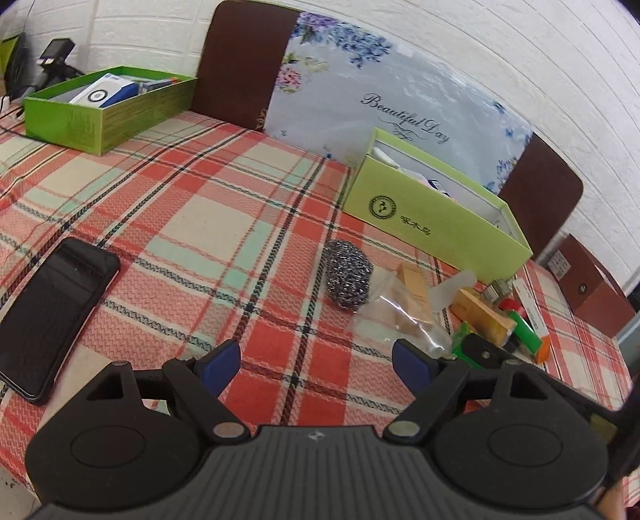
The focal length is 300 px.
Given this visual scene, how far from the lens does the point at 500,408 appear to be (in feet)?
0.197

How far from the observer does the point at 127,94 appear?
1.047ft

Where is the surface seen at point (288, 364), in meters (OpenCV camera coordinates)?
(-0.020, 0.069, 0.213)

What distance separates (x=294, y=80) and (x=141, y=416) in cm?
53.5

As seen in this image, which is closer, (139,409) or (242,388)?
(139,409)

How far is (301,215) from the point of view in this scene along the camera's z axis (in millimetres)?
353

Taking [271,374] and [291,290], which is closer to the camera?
[271,374]

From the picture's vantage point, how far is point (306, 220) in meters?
0.352

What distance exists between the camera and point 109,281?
19.5cm

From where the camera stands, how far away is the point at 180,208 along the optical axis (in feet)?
0.945

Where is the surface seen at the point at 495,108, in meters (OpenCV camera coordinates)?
(0.326, -0.295, 0.409)

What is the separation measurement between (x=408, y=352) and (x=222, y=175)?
326mm

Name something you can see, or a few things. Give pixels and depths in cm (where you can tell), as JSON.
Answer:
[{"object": "black phone", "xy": [48, 316]}, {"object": "steel scourer", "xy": [347, 280], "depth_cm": 25.7}, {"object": "flowered plastic bag", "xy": [380, 92], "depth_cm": 43.8}, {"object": "clear bag", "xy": [404, 316]}, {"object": "darker green box", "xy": [108, 106]}]

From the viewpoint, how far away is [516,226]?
0.400m

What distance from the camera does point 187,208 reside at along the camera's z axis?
293mm

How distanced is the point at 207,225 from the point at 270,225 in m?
0.069

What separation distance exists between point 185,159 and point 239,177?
0.273ft

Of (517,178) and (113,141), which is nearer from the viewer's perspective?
(113,141)
